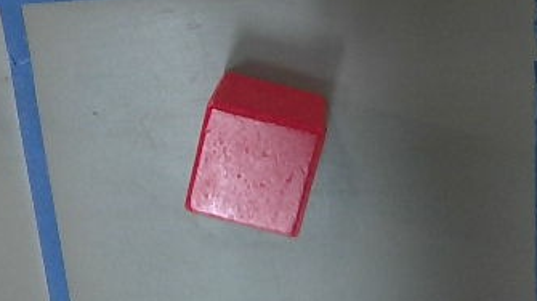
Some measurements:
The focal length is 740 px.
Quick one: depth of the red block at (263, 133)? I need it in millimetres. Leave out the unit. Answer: 295
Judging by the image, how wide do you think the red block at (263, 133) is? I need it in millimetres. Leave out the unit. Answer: 47
